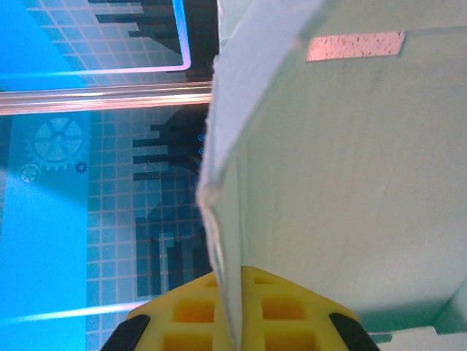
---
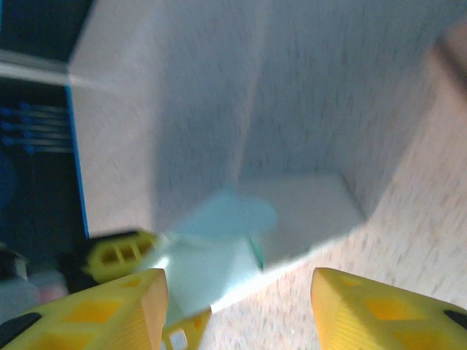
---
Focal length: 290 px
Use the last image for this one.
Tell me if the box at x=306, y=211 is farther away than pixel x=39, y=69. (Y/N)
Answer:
N
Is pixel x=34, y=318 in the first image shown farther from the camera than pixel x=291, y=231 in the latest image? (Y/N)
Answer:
Y
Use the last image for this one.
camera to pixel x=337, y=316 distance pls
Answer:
about 7.1 centimeters
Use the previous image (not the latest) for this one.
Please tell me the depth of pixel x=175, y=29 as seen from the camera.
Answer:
about 55.1 centimeters
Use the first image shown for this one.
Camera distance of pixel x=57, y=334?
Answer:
about 59.9 centimeters
